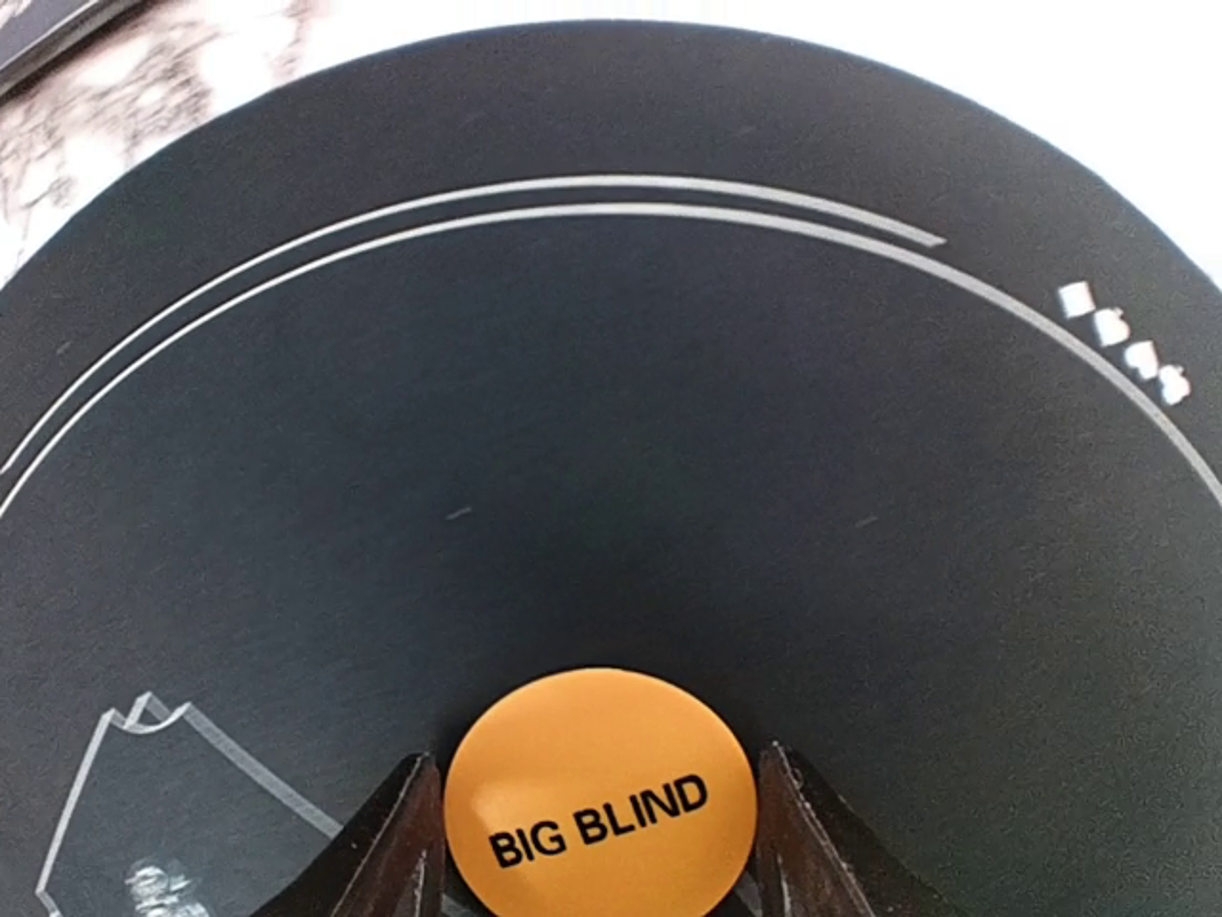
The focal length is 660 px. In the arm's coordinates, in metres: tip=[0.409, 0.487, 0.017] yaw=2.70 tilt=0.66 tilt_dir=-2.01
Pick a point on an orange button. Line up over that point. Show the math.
Orange button: pixel (600, 791)
Where the gripper would land: (602, 787)
Error right in the image ≈ 0.000 m
Error up in the image ≈ 0.001 m
Image right, in the arm's axes = (cos(yaw), sin(yaw)) = (cos(2.70), sin(2.70)) = (-0.904, 0.427)
Image up, in the arm's axes = (-sin(yaw), cos(yaw)) = (-0.427, -0.904)
Move = error right * image right + error up * image up = 0.000 * (-0.904, 0.427) + 0.001 * (-0.427, -0.904) = (0.000, -0.001) m
New position = tip + move = (0.409, 0.487) + (0.000, -0.001) = (0.409, 0.486) m
Length of the move = sqrt(0.000^2 + (-0.001)^2) = 0.001 m
Lined up before the move (within 0.02 m)? 0.001 < 0.02, so yes
